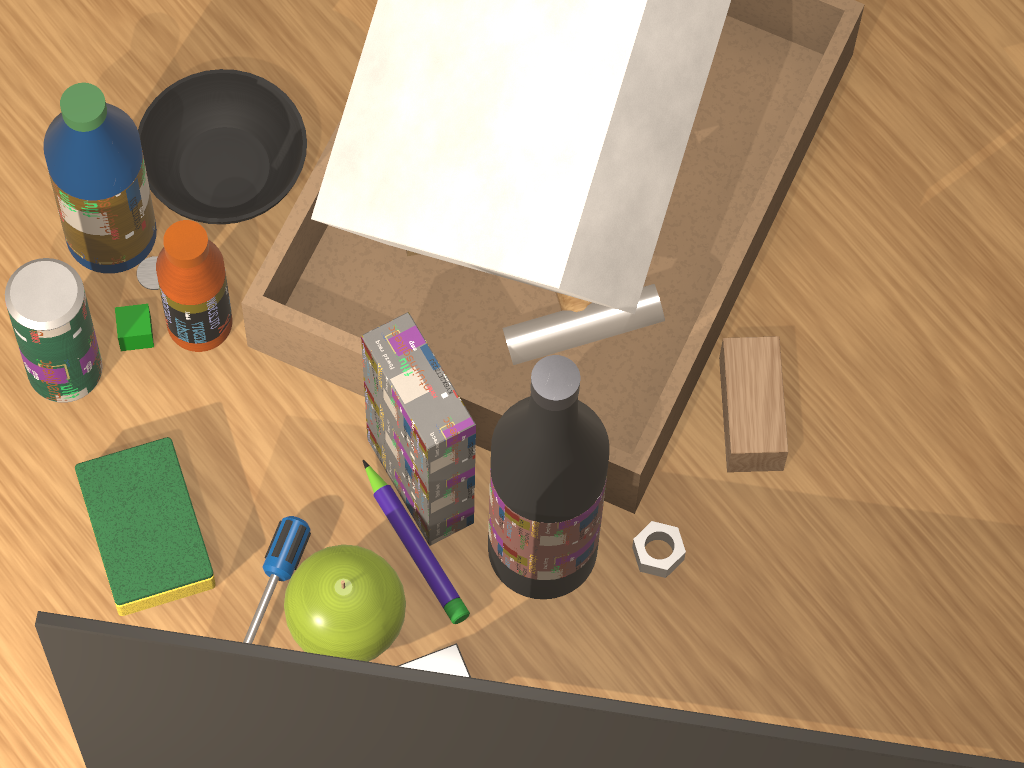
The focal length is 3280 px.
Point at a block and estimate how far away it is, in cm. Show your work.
Pixel: (134, 327)
Edges: (131, 305), (136, 349)
Span in pixels = sqrt((136 - 131)**2 + (349 - 305)**2) = 44 px
True span ~ 3.1 cm
Distance = focal length * true span / span in pixels = 3280 * 3.1 / 44 = 231.1 cm
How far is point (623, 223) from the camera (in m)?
2.13
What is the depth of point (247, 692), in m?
1.76
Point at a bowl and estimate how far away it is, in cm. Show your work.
Pixel: (222, 146)
Edges: (210, 70), (239, 221)
Span in pixels = sqrt((239 - 210)**2 + (221 - 70)**2) = 154 px
True span ~ 11.4 cm
Distance = focal length * true span / span in pixels = 3280 * 11.4 / 154 = 242.8 cm
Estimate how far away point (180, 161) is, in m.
2.38
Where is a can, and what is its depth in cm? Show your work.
Pixel: (54, 329)
Edges: (17, 340), (91, 319)
Span in pixels = sqrt((91 - 17)**2 + (340 - 319)**2) = 77 px
True span ~ 5.2 cm
Distance = focal length * true span / span in pixels = 3280 * 5.2 / 77 = 221.5 cm
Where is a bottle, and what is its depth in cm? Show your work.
Pixel: (99, 182)
Edges: (53, 189), (144, 166)
Span in pixels = sqrt((144 - 53)**2 + (189 - 166)**2) = 94 px
True span ~ 6.3 cm
Distance = focal length * true span / span in pixels = 3280 * 6.3 / 94 = 219.8 cm
